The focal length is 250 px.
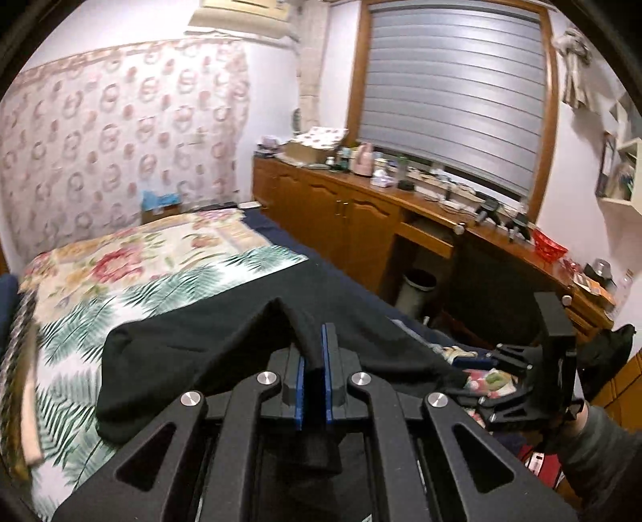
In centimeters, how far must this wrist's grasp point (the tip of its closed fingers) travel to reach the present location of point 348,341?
18.6

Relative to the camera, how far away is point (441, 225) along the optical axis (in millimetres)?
1129

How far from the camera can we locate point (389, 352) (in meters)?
0.29

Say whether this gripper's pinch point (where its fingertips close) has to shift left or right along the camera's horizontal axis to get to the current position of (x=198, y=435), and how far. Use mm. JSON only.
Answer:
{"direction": "left", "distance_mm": 29}

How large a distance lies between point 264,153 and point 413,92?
4.290 feet

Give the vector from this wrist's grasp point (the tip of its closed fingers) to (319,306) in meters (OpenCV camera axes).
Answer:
(0.008, 0.016, 0.229)

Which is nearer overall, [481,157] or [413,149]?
[481,157]

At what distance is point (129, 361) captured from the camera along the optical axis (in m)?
0.22

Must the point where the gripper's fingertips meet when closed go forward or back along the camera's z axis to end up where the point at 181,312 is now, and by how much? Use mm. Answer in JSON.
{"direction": "forward", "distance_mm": 186}

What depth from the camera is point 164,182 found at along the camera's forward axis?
1.57 meters

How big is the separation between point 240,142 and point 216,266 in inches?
72.22

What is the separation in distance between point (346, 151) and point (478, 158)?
0.94 metres

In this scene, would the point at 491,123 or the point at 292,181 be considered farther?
the point at 292,181

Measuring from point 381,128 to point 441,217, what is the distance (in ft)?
3.03

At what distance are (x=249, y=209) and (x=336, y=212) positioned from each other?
538 mm

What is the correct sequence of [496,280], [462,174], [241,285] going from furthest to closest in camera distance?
[462,174], [496,280], [241,285]

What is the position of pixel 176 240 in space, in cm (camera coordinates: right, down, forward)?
(-61.8, -14.0, 99.3)

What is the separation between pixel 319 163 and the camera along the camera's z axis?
5.432 feet

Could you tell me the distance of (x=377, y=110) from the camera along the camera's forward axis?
4.935ft

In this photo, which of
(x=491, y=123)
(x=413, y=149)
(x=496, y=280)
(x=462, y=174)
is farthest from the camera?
(x=413, y=149)

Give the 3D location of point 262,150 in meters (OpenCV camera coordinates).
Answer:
(-0.452, -1.052, 1.953)

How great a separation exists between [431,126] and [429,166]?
27.8cm

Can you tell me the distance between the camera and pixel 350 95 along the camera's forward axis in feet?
5.04

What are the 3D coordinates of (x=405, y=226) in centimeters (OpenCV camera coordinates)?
(46.9, -23.2, 120.7)

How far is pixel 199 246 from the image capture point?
96.5cm

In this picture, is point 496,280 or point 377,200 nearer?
point 496,280

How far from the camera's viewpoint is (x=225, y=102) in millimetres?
1556
